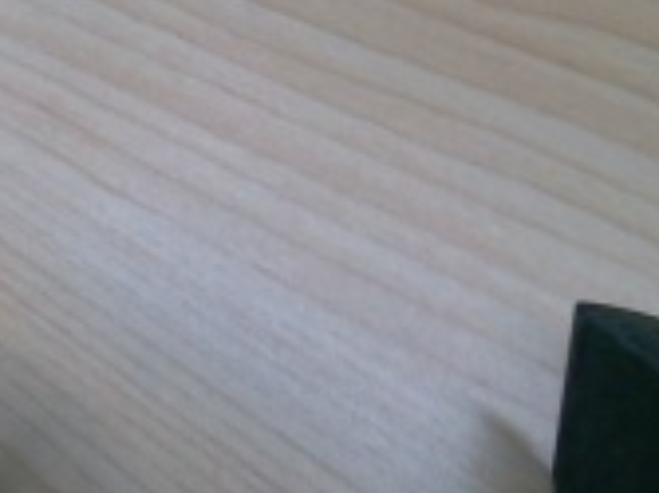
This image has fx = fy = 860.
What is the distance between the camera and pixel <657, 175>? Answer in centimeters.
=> 14.1
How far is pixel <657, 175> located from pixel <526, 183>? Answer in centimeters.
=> 2.1
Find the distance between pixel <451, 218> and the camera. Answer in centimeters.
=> 13.0
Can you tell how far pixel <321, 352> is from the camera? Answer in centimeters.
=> 11.6
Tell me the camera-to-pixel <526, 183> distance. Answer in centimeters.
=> 13.6
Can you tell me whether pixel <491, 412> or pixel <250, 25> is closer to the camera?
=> pixel <491, 412>
